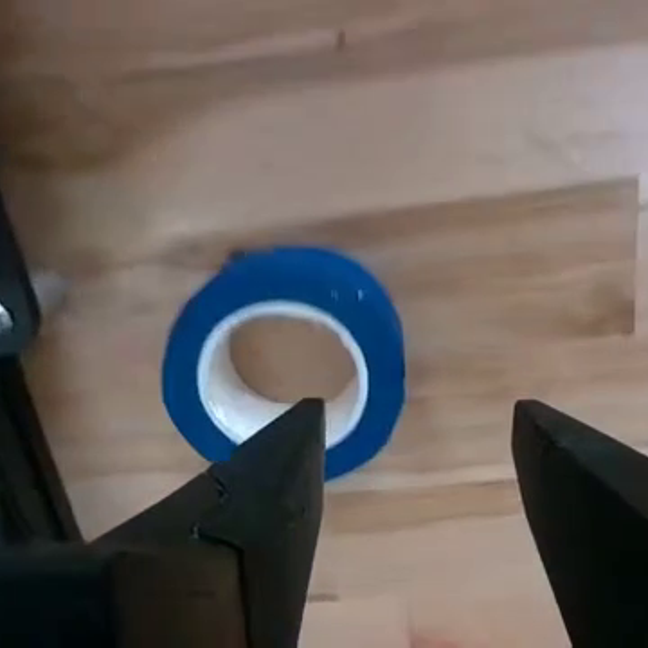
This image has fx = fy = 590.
Tell me whether the blue tape roll located at (285,362) sits left of the fingers. Answer yes or no. -> Yes
Is the gripper going to be short of the blue tape roll located at (285,362) even after moving 28 mm in the direction it points? Answer yes or no. -> Yes
